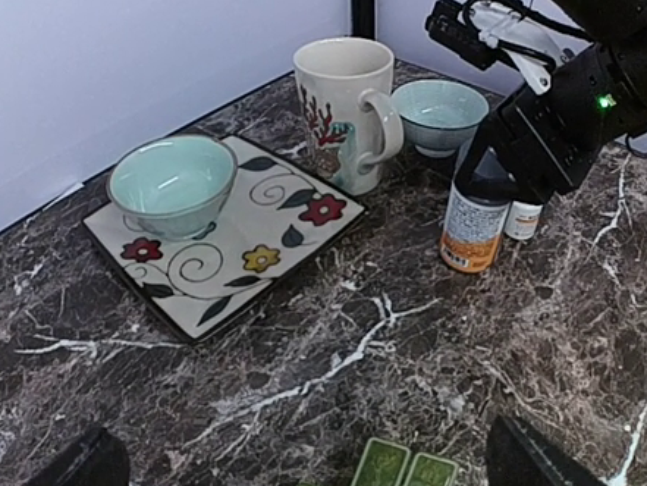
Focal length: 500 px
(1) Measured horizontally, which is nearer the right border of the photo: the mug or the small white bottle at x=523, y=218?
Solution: The small white bottle
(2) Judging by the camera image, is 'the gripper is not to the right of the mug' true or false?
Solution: True
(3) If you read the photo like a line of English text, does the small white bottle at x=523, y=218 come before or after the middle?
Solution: After
